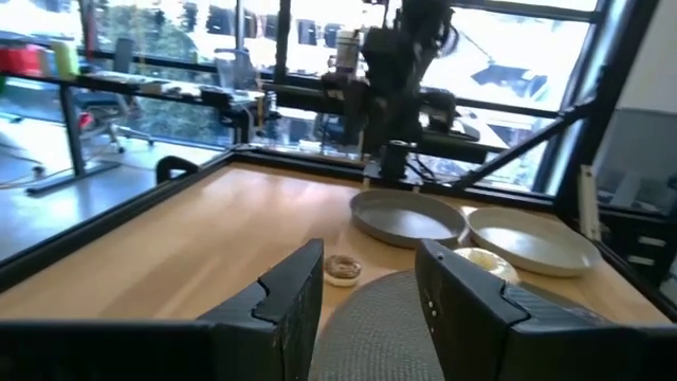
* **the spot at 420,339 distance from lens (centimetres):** 33.4
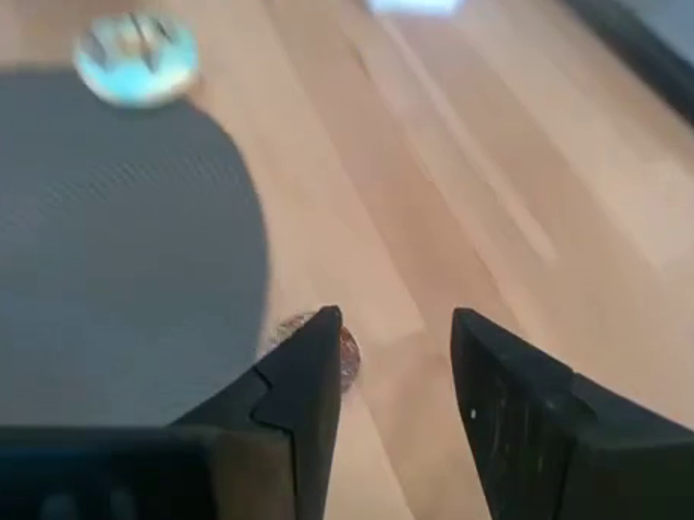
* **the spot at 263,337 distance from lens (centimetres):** 26.2
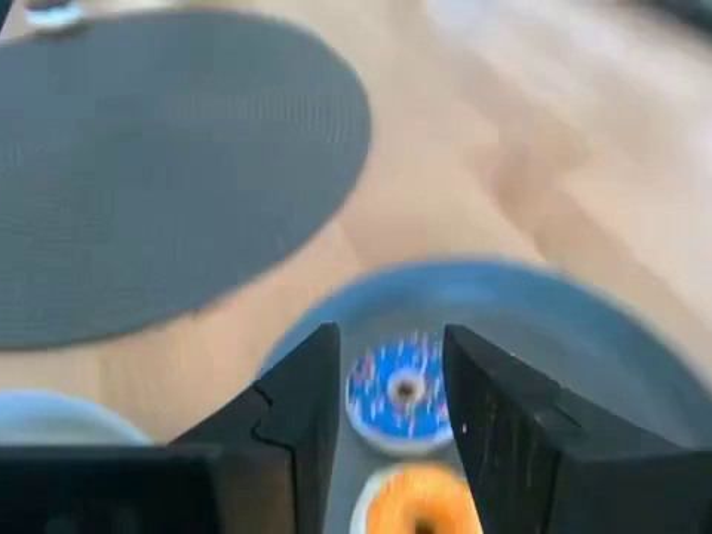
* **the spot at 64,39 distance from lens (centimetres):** 44.1
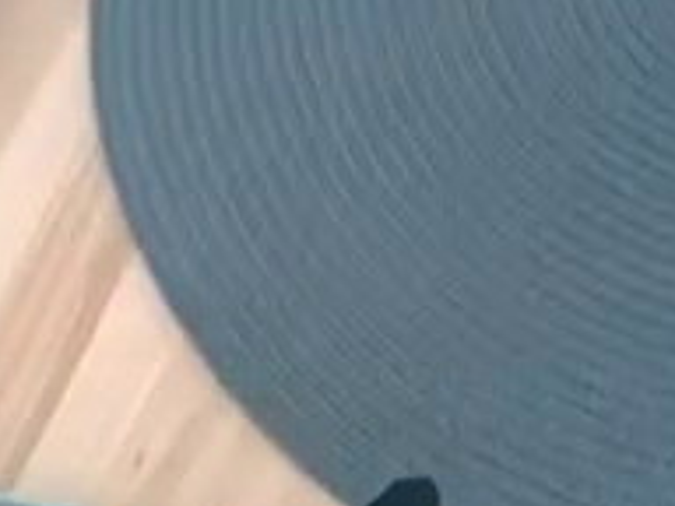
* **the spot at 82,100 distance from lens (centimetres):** 31.5
